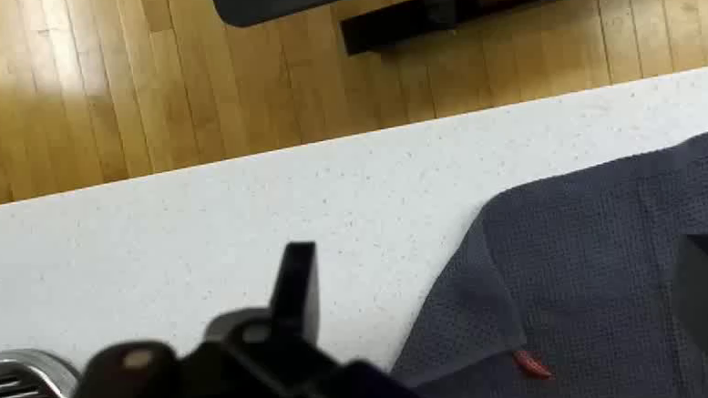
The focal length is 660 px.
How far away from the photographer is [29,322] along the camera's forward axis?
60.3cm

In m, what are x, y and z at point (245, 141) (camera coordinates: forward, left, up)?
(1.468, 0.238, 0.126)

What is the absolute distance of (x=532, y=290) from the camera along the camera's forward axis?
509mm

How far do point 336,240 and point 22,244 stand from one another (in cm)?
28.4

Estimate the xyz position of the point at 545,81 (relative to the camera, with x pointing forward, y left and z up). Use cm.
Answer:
(132.0, -38.4, 23.6)

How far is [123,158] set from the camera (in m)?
1.53

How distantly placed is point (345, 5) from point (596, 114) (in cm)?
98.3

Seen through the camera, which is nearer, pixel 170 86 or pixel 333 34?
pixel 333 34

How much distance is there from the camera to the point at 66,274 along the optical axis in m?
0.59

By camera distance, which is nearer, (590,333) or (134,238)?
(590,333)

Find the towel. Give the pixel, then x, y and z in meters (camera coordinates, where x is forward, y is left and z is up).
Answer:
(593,243), at (0.497, -0.181, -0.034)

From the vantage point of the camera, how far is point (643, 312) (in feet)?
1.62

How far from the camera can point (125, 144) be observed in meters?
1.53

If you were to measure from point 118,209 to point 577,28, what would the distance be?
102.4cm

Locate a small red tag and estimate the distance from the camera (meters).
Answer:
(533, 365), 0.512 meters

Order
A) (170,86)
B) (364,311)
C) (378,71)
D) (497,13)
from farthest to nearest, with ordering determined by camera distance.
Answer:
1. (170,86)
2. (378,71)
3. (497,13)
4. (364,311)

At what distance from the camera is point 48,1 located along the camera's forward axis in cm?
153.3

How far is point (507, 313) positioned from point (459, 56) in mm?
932

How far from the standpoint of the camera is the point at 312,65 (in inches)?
55.89
